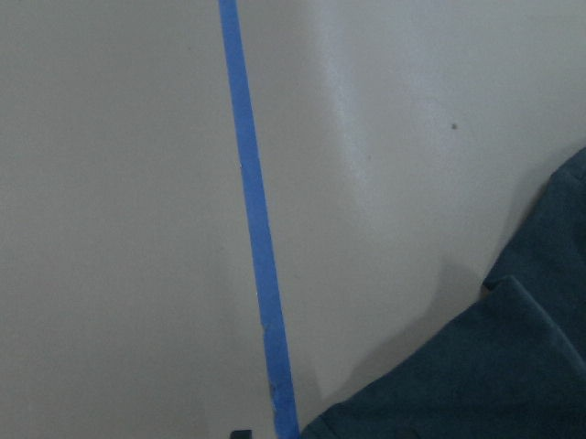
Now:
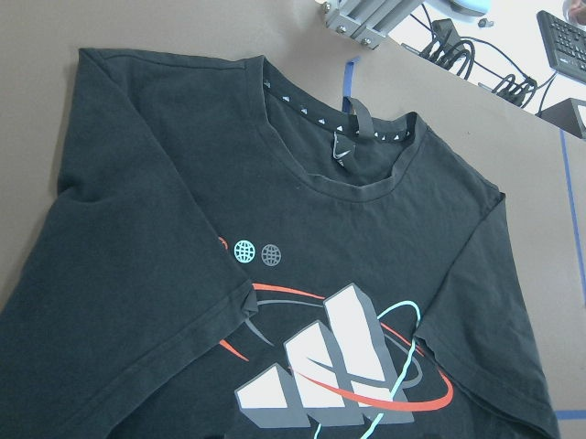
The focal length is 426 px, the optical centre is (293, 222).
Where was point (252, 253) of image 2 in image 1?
out of view
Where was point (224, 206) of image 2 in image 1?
out of view
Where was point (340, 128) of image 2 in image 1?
out of view
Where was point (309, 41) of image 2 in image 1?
out of view
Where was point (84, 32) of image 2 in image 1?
[522, 150]
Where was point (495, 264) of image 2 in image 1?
out of view
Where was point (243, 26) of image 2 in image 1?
out of view
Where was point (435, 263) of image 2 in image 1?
out of view
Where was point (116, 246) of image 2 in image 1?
out of view
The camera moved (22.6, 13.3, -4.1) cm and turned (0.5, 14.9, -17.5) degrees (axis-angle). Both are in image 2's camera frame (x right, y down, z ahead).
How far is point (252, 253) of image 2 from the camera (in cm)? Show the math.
Match in image 1: out of view, so can't triangulate
Depth by eye ~ 33.8 cm
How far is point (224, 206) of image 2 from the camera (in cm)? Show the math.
Match in image 1: out of view, so can't triangulate
Depth by eye ~ 33.5 cm
